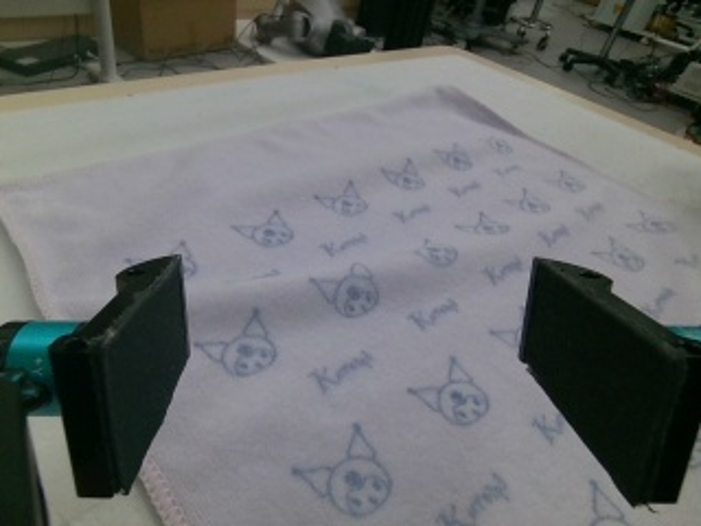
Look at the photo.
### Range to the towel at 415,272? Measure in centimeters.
23.8 centimetres

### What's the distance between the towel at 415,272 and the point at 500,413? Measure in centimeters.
7.9 centimetres

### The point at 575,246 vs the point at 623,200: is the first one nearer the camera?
yes

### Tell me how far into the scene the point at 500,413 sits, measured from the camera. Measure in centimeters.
18.4 centimetres

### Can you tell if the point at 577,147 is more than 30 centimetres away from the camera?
yes

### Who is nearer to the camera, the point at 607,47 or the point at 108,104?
the point at 108,104

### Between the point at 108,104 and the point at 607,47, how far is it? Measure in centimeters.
375.5 centimetres

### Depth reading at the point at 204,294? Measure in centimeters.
19.7 centimetres

